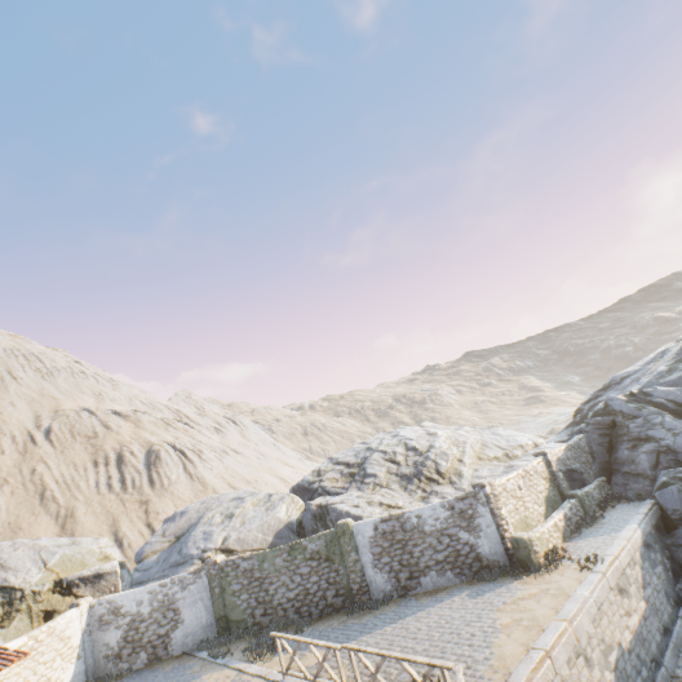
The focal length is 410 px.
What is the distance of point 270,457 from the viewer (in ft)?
249

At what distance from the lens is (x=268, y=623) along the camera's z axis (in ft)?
56.7

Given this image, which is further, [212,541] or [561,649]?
[212,541]

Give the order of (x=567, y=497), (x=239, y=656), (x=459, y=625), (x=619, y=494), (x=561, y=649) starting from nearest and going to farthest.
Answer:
1. (x=561, y=649)
2. (x=459, y=625)
3. (x=239, y=656)
4. (x=567, y=497)
5. (x=619, y=494)

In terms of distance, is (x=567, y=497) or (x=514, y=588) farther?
(x=567, y=497)

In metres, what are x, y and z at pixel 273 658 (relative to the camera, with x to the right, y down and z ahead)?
(-2.38, 11.03, 14.30)

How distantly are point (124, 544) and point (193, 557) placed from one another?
67.5ft

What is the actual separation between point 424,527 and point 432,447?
10414 mm

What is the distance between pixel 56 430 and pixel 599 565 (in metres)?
58.6

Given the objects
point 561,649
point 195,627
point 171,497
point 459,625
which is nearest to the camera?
point 561,649

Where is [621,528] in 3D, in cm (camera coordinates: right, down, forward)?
(1103, 747, 1668)

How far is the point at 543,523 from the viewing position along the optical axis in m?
17.2

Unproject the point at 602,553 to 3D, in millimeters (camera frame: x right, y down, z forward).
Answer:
(9163, 7530, 14865)

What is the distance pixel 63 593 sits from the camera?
61.9 ft

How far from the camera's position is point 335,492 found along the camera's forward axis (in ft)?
80.5

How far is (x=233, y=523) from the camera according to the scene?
21733 mm

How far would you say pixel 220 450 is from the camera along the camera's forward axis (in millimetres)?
59022

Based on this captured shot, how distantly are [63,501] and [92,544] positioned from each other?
21.0 metres

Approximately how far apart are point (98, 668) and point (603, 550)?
20710 millimetres

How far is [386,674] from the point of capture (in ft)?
36.4

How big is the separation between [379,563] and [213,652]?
7484 millimetres

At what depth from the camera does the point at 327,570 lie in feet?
56.5

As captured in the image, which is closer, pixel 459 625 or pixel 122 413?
pixel 459 625
